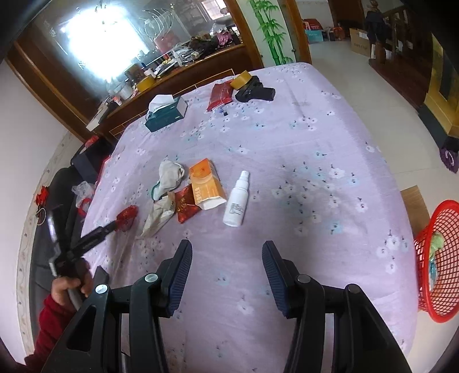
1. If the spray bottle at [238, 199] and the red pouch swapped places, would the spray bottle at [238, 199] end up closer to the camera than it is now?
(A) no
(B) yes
(A)
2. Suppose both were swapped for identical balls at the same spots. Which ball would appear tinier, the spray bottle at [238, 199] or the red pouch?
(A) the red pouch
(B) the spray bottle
(A)
